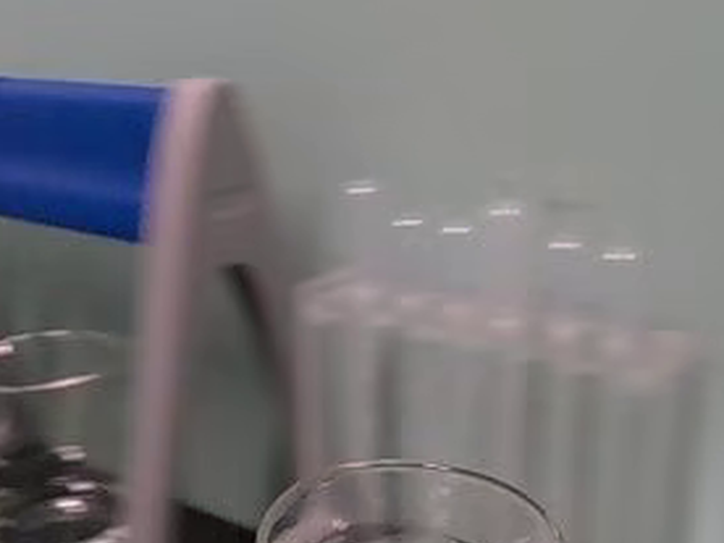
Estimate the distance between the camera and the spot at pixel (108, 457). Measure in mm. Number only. 556
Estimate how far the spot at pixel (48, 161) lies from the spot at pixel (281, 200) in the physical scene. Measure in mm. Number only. 119
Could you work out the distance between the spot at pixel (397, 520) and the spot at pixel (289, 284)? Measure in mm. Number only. 325
